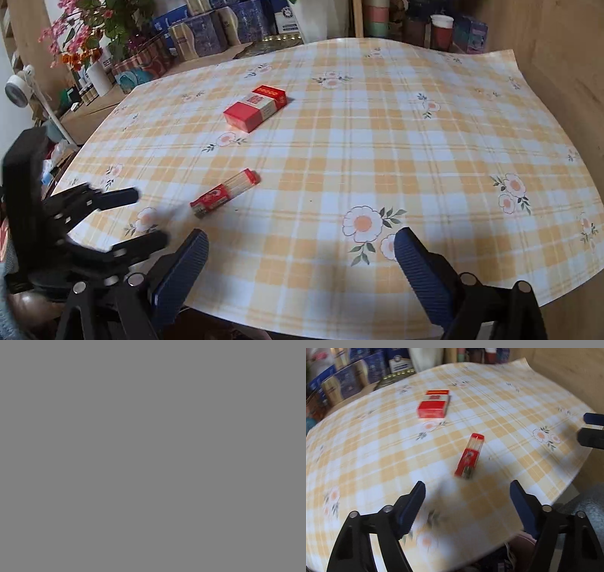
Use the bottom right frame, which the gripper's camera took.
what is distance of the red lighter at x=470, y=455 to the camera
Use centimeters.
I'd say 19.3 centimeters.

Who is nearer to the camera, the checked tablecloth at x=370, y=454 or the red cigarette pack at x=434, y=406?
Going with the checked tablecloth.

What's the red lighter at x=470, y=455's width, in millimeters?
My estimate is 24 millimeters.

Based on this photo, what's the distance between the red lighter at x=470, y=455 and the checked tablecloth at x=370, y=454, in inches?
I get 7.2 inches.

